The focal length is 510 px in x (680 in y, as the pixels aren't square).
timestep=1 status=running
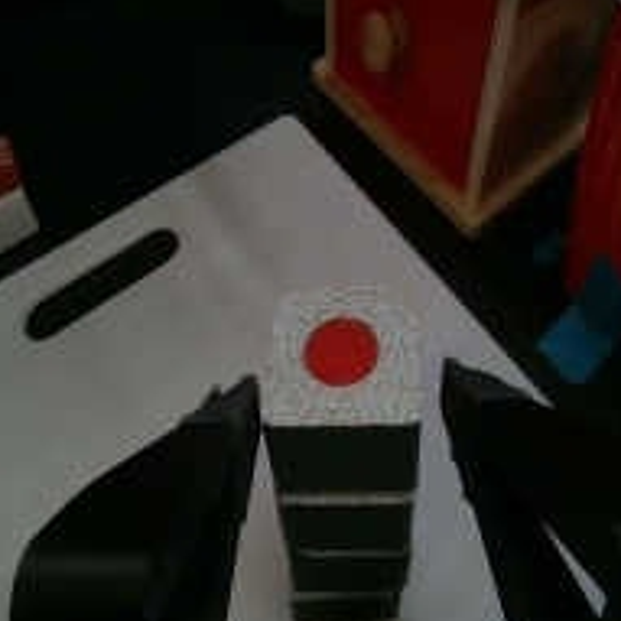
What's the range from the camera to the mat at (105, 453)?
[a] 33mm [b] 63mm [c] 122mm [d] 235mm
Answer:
[d]
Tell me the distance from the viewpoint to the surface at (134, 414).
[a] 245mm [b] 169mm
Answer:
[a]
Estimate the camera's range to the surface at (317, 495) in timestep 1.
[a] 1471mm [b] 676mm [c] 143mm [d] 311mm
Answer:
[c]
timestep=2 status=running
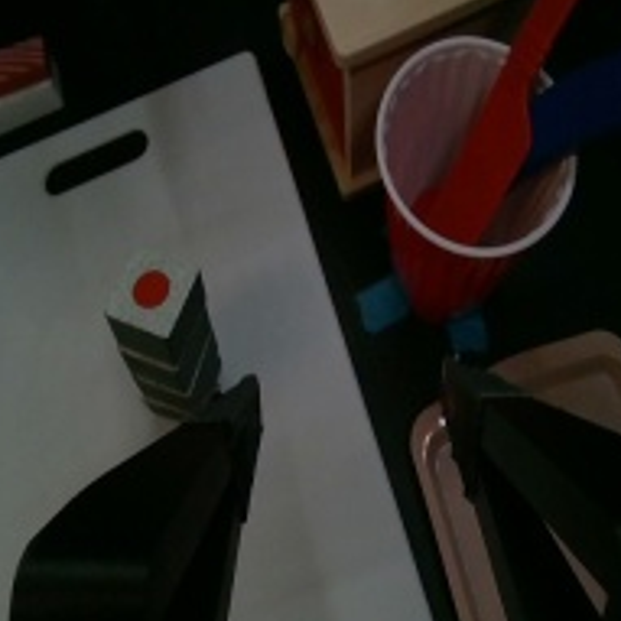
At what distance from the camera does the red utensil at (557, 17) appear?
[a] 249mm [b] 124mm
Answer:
[a]
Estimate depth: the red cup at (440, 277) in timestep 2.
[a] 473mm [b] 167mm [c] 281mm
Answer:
[c]
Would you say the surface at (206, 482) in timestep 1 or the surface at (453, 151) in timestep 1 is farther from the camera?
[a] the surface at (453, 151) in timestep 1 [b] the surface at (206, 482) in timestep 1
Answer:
[a]
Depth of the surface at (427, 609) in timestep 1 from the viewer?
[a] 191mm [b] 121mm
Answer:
[a]
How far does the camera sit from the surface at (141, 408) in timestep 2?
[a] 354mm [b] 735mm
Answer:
[a]
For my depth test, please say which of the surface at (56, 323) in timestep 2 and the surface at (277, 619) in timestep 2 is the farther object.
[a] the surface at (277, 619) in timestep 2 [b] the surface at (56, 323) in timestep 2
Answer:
[b]
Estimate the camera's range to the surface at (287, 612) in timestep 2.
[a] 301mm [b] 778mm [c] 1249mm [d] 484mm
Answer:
[a]
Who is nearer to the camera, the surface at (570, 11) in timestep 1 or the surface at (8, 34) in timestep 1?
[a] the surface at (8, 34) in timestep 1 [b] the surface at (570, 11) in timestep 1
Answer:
[b]
